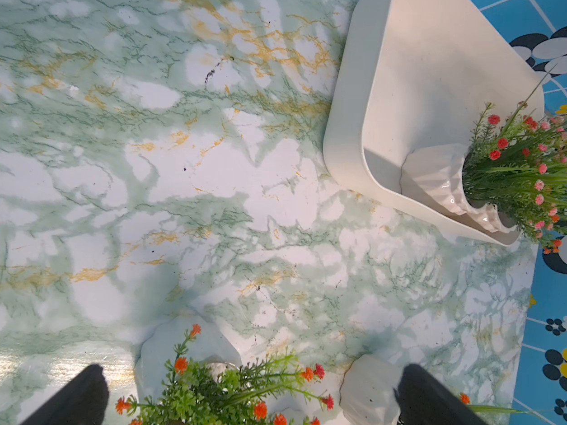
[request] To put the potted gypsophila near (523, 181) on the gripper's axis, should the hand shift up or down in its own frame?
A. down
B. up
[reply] A
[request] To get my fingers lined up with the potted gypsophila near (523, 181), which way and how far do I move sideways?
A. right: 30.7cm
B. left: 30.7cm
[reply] A
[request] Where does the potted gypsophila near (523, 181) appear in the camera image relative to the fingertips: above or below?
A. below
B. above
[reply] B
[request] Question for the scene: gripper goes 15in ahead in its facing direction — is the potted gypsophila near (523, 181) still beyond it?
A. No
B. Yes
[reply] A
